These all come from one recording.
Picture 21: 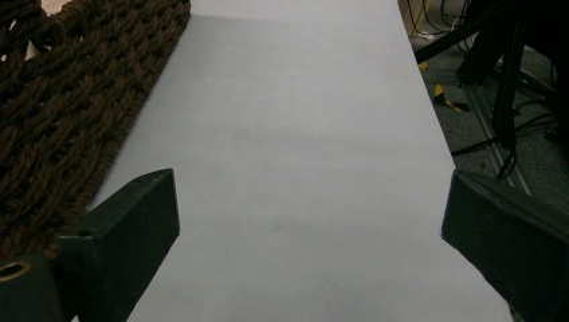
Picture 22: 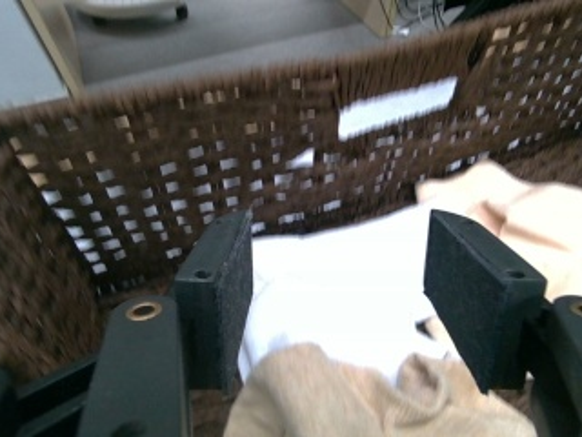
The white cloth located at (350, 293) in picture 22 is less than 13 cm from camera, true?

no

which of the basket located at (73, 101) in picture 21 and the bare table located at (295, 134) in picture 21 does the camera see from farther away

the bare table

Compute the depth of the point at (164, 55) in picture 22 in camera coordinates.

151.1 cm

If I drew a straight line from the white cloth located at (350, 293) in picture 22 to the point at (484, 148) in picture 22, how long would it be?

14.6 cm

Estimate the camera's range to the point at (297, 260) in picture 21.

14.8 cm

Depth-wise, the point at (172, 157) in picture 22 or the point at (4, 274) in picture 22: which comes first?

the point at (4, 274) in picture 22

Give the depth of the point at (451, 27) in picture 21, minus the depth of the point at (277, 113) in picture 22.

124.0 cm

